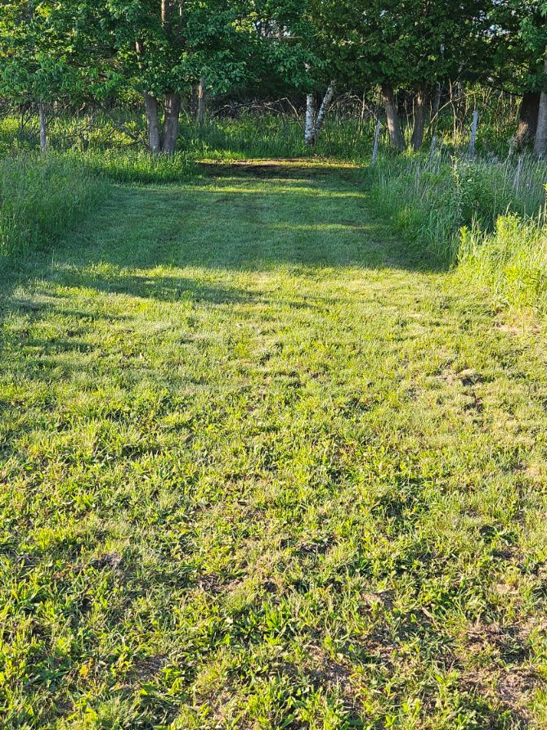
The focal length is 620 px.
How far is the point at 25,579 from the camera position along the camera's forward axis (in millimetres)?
2700

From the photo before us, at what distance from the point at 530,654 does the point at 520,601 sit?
25 centimetres

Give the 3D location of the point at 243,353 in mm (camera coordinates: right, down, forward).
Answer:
(-222, -113, 4744)

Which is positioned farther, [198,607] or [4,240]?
[4,240]

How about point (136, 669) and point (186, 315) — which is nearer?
point (136, 669)

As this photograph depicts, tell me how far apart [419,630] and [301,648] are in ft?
1.53

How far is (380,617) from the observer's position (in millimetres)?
2581

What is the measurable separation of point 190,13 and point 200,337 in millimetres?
10911

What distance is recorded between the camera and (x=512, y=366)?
15.2 feet

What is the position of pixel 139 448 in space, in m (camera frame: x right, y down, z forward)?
(-0.73, 0.43, 3.56)

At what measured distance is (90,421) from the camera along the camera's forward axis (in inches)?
149

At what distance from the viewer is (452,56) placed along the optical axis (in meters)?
15.1

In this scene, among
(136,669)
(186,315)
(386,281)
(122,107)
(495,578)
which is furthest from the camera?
(122,107)

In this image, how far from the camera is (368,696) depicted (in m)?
2.27

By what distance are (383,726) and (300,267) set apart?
5309 mm

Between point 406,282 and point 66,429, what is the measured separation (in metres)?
4.03

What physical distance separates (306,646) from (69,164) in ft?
34.0

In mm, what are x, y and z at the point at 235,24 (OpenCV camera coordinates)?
(-870, -7636, 13096)

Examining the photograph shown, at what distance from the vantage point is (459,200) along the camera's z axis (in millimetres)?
7789

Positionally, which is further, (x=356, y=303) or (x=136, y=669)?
(x=356, y=303)

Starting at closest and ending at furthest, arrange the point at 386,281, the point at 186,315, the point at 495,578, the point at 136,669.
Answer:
the point at 136,669
the point at 495,578
the point at 186,315
the point at 386,281

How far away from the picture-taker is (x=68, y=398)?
159 inches

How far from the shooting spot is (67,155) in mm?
12077
